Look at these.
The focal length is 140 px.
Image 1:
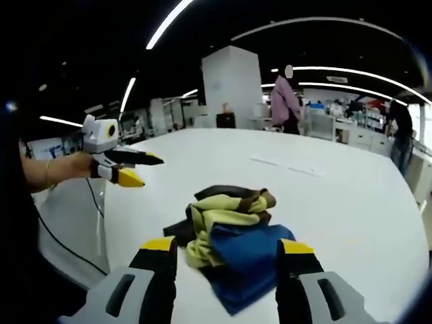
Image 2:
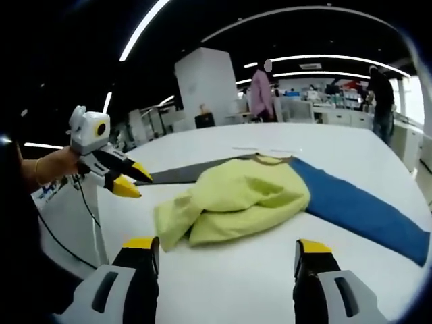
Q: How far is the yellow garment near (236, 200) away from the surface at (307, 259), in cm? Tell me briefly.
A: I get 16.8 cm.
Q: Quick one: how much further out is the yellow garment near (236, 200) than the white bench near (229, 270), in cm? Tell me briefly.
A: The yellow garment near (236, 200) is 8.5 cm farther back.
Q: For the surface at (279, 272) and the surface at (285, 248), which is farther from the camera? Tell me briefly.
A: The surface at (285, 248) is further.
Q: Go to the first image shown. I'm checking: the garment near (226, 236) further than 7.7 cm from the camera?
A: Yes
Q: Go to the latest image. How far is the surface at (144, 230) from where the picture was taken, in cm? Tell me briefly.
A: Roughly 23.9 cm.
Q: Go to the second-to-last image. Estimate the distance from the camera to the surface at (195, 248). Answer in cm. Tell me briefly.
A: The surface at (195, 248) sits about 19.0 cm away.
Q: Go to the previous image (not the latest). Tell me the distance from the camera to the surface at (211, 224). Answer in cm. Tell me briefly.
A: Maybe 18.1 cm.
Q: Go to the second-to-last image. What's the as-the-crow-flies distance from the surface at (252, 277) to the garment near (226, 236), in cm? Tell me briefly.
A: I'd say 6.5 cm.
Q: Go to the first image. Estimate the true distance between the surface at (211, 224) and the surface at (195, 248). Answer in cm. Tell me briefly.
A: I get 5.1 cm.
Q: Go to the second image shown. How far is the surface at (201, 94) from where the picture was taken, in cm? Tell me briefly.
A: Roughly 264.9 cm.
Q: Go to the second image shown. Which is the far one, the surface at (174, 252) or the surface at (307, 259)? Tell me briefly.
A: Probably the surface at (174, 252).
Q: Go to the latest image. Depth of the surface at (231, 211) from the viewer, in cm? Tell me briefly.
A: Estimated at 23.2 cm.
